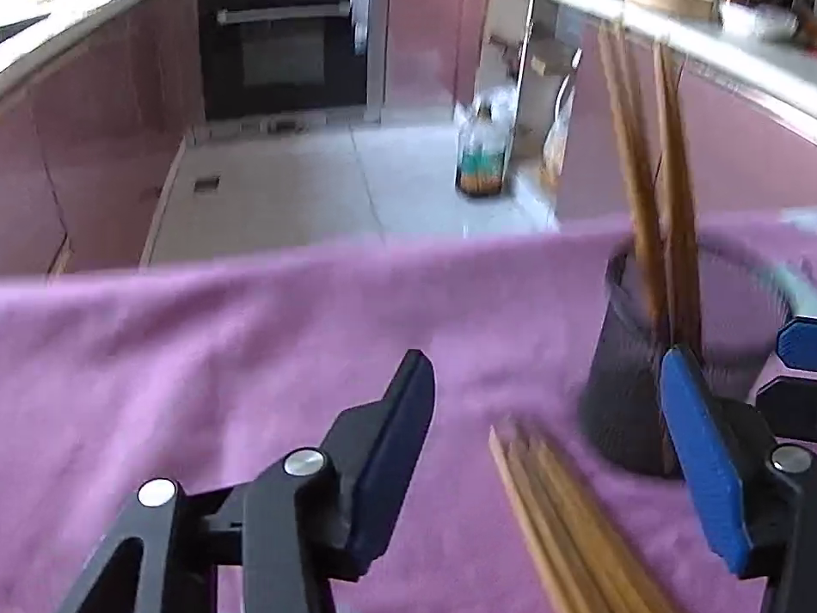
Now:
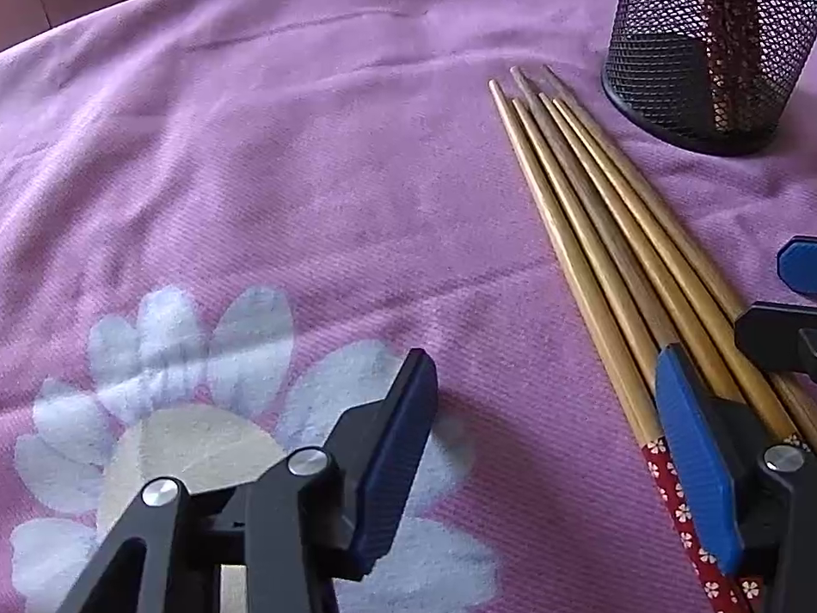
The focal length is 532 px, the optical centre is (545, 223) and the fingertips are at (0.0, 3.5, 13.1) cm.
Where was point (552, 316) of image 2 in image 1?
out of view
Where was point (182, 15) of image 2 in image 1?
[213, 314]
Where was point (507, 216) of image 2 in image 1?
[507, 548]
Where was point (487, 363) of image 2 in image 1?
out of view
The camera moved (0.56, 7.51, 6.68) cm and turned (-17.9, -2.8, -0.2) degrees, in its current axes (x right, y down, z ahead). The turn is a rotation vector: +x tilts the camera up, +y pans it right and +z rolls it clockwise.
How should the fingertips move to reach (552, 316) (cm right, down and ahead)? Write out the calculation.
Same point in image 1: out of view, so can't triangulate
Depth ~ 13.7 cm
Right of the camera = (x - centre x) * depth / focal length = (552 - 545) * 13.7 / 532 = 0.2 cm
Down from the camera = (y - centre y) * depth / focal length = (316 - 223) * 13.7 / 532 = 2.4 cm
Offset = (right, down, depth) - fingertips = (0.2, 2.4, 13.7) - (0.0, 3.5, 13.1) = (0.2, -1.1, 0.6) cm
Between the fingers? maybe
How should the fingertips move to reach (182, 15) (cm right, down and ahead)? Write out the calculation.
Same point in image 1: (213, 314)
Lens distortion: too large to triangulate
Depth ~ 20.9 cm
Right of the camera ~ -18.6 cm
Down from the camera ~ -10.6 cm
Offset = (right, down, depth) - fingertips = (-18.6, -10.6, 20.9) - (0.0, 3.5, 13.1) = (-18.6, -14.1, 7.8) cm
Between the fingers? no
